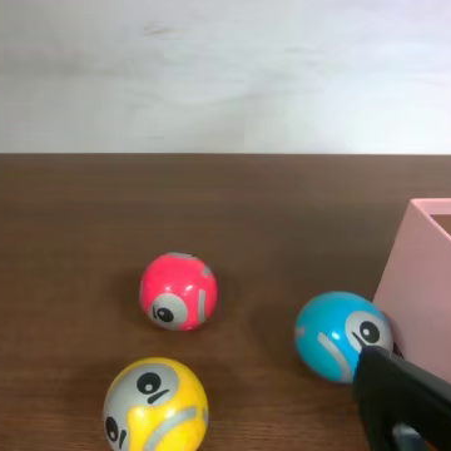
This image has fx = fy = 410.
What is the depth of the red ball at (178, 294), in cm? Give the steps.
Physical span ≈ 5.6 cm
Endpoints: (178, 253), (178, 330)
Span in the image = 330 - 253 = 77 px
Depth = focal length * physical span / span in the image = 410 * 5.6 / 77 = 29.8 cm
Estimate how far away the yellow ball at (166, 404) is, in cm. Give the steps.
Physical span ≈ 5.4 cm
Endpoints: (104, 404), (207, 404)
Span in the image = 207 - 104 = 103 px
Depth = focal length * physical span / span in the image = 410 * 5.4 / 103 = 21.5 cm
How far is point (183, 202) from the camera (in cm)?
49.2
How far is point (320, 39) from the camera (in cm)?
52.7
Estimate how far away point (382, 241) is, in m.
0.418
